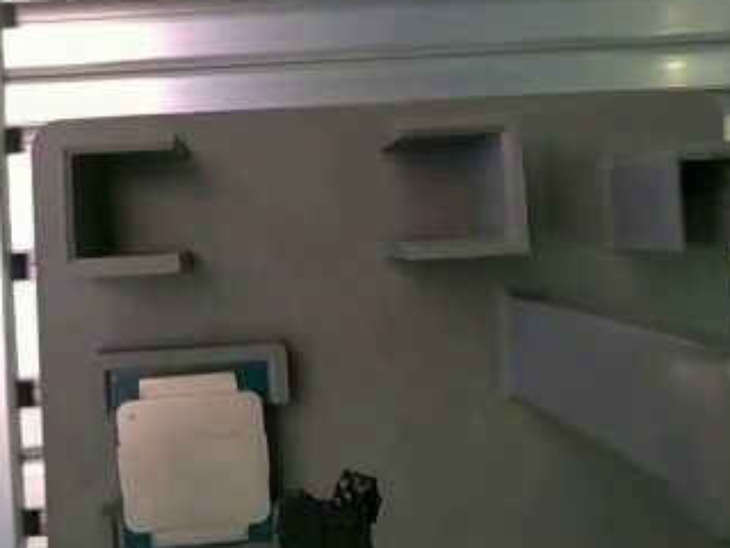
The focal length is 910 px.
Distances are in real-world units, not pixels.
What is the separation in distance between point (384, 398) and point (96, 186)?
0.359 feet

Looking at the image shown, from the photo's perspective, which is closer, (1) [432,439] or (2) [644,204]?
(2) [644,204]

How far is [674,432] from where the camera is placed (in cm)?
16.4

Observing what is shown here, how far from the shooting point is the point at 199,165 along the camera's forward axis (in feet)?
0.91

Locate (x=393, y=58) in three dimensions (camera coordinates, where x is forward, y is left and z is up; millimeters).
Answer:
(288, -9, 69)

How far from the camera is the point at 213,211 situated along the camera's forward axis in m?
0.28

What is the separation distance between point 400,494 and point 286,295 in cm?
7.1

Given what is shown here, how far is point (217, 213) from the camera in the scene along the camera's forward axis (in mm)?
277

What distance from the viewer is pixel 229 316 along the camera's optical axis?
0.917 feet

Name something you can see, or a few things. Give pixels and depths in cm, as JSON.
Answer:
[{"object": "cpu", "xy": [192, 464], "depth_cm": 26.4}, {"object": "grey holder block", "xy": [427, 309], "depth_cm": 28.7}]

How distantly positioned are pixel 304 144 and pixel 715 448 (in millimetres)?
161

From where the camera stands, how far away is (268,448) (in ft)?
0.89

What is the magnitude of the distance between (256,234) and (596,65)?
0.12 meters

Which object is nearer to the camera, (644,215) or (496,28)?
(644,215)

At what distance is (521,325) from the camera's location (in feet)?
0.89

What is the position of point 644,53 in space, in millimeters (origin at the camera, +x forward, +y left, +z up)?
(299, -90, 72)

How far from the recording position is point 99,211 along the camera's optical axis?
262 millimetres

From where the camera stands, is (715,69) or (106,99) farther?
(715,69)
